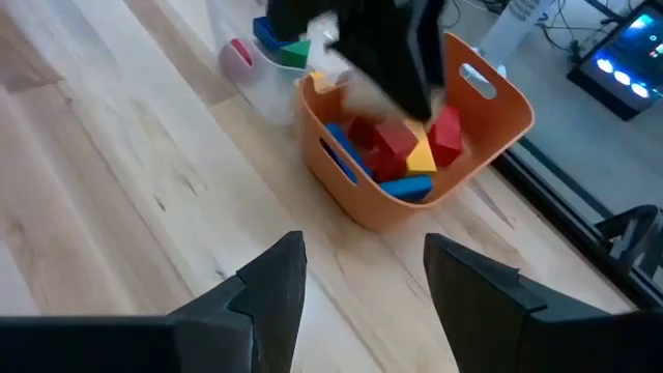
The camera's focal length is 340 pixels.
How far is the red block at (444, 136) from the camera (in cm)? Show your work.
True size: about 5.5 cm
Opposite edges: (441, 112), (448, 164)
Size in the image = sqrt((448 - 441)^2 + (164 - 112)^2) = 52 px
Depth = focal length * true size / size in the image = 340 * 5.5 / 52 = 36.0 cm
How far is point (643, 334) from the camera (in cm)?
3.7
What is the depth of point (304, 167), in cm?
31.7
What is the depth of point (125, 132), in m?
0.29
